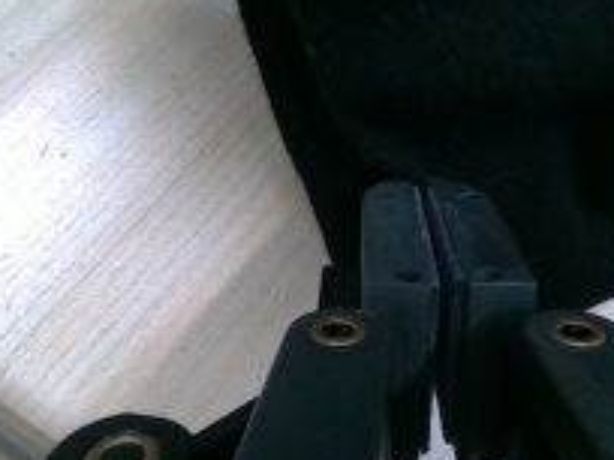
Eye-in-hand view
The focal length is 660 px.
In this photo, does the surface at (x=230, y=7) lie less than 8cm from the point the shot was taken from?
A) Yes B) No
B) No
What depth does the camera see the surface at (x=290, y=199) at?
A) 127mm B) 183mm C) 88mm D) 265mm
A) 127mm
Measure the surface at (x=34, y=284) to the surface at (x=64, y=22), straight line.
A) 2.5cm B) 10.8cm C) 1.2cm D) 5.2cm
D) 5.2cm
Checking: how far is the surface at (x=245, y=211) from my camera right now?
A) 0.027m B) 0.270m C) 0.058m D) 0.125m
D) 0.125m
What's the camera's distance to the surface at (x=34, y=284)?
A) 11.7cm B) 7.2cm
A) 11.7cm
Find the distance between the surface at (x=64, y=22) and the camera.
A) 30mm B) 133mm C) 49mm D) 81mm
B) 133mm
